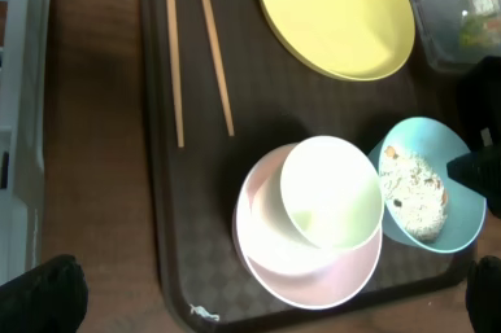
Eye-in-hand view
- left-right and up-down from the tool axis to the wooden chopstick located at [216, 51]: 5 cm to the left / 3 cm down.
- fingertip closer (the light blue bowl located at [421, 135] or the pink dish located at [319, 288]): The pink dish.
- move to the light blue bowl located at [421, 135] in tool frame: 14 cm to the right / 11 cm down / 29 cm forward.
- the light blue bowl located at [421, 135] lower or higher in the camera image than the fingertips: Higher.
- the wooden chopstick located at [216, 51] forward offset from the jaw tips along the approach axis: 29 cm.
